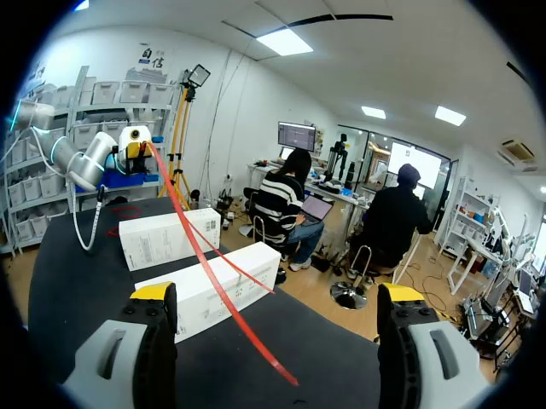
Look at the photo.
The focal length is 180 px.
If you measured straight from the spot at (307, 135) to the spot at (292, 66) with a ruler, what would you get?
Around 166 centimetres

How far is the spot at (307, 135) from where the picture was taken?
Around 229 centimetres

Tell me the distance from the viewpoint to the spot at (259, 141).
Around 332 centimetres

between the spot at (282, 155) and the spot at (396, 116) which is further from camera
The spot at (396, 116)

